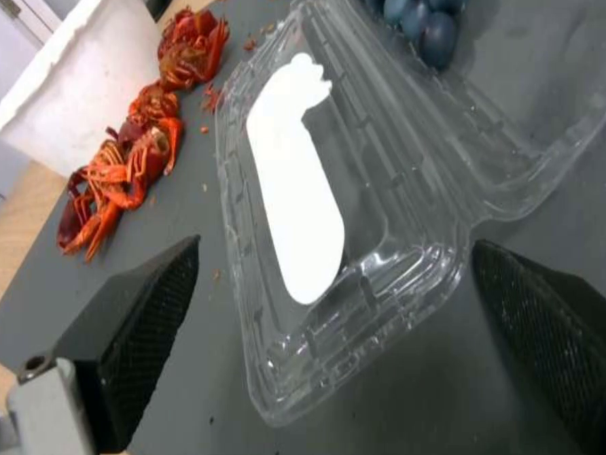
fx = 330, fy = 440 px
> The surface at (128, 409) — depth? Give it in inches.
approximately 3.0 in
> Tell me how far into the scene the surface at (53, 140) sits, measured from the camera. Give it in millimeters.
approximately 365 mm
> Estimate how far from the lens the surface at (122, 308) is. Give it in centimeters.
approximately 8.1 cm
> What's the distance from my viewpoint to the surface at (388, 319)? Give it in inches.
approximately 5.2 in
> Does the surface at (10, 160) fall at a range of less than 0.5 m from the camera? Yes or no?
no
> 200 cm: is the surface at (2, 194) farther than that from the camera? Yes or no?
no
